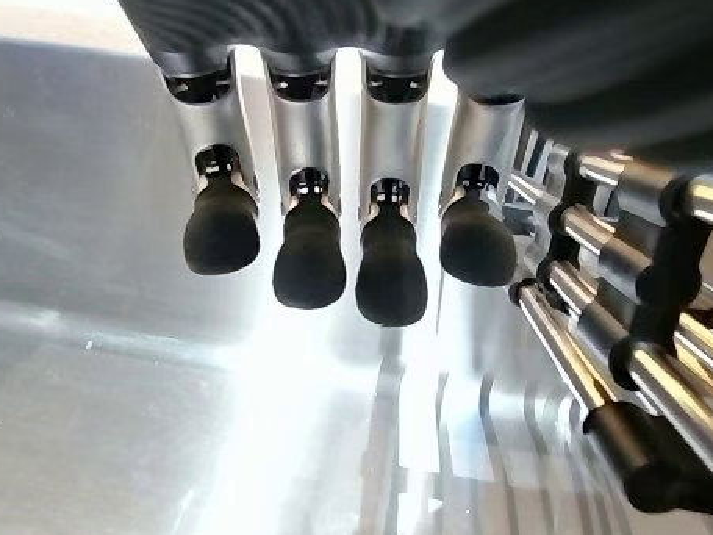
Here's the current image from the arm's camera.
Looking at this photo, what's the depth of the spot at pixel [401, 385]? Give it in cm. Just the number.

38

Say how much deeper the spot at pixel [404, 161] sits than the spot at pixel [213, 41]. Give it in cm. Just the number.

6

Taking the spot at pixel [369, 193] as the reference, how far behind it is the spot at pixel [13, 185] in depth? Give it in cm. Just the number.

20

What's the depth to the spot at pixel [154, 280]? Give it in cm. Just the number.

38

